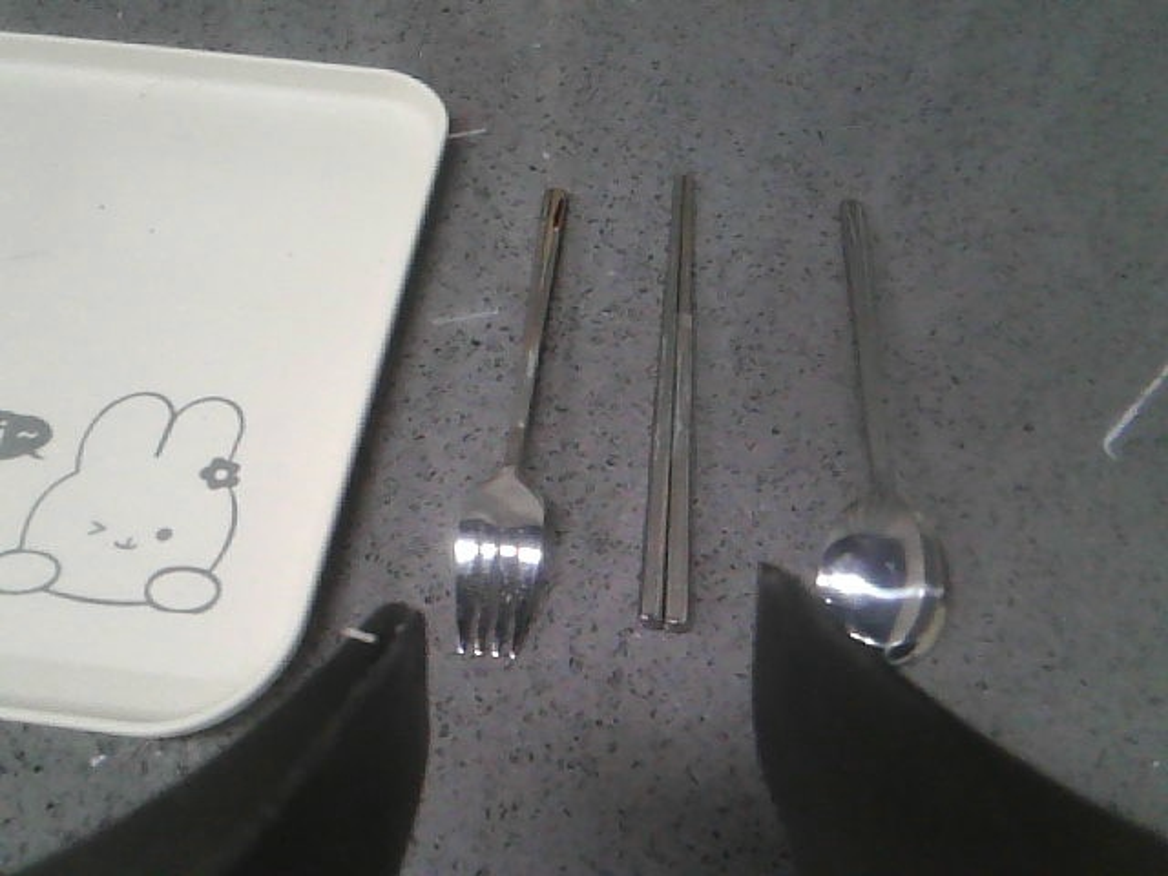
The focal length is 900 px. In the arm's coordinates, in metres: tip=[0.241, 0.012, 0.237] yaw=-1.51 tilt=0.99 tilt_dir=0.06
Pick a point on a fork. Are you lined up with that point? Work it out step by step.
Fork: at (500, 528)
Spot straight below the gripper: (607, 859)
Gap right in the picture ~ -0.029 m
Gap up in the picture ~ 0.088 m
Picture right, in the arm's axes = (cos(yaw), sin(yaw)) = (cos(-1.51), sin(-1.51)) = (0.061, -0.998)
Picture up, in the arm's axes = (-sin(yaw), cos(yaw)) = (0.998, 0.061)
Move = gap right * picture right + gap up * picture up = -0.029 * (0.061, -0.998) + 0.088 * (0.998, 0.061) = (0.086, 0.034) m
New position = tip + move = (0.241, 0.012) + (0.086, 0.034) = (0.327, 0.046) m
Distance to move = sqrt(0.086**2 + 0.034**2) = 0.092 m
Lined up (within 0.02 m)? 0.092 >= 0.02, so no
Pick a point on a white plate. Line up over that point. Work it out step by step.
White plate: at (212, 210)
Spot straight below the gripper: (607, 859)
Gap right in the picture ~ -0.140 m
Gap up in the picture ~ 0.219 m
Picture right, in the arm's axes = (cos(yaw), sin(yaw)) = (cos(-1.51), sin(-1.51)) = (0.061, -0.998)
Picture up, in the arm's axes = (-sin(yaw), cos(yaw)) = (0.998, 0.061)
Move = gap right * picture right + gap up * picture up = -0.140 * (0.061, -0.998) + 0.219 * (0.998, 0.061) = (0.210, 0.153) m
New position = tip + move = (0.241, 0.012) + (0.210, 0.153) = (0.451, 0.165) m
Distance to move = sqrt(0.210**2 + 0.153**2) = 0.260 m
Lined up to begin with (within 0.02 m)? 0.260 >= 0.02, so no
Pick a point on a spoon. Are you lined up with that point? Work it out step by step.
Spoon: at (882, 575)
Spot straight below the gripper: (607, 859)
Gap right in the picture ~ 0.083 m
Gap up in the picture ~ 0.074 m
Picture right, in the arm's axes = (cos(yaw), sin(yaw)) = (cos(-1.51), sin(-1.51)) = (0.061, -0.998)
Picture up, in the arm's axes = (-sin(yaw), cos(yaw)) = (0.998, 0.061)
Move = gap right * picture right + gap up * picture up = 0.083 * (0.061, -0.998) + 0.074 * (0.998, 0.061) = (0.079, -0.078) m
New position = tip + move = (0.241, 0.012) + (0.079, -0.078) = (0.320, -0.066) m
Distance to move = sqrt(0.079**2 + (-0.078)**2) = 0.111 m
Lined up (within 0.02 m)? 0.111 >= 0.02, so no
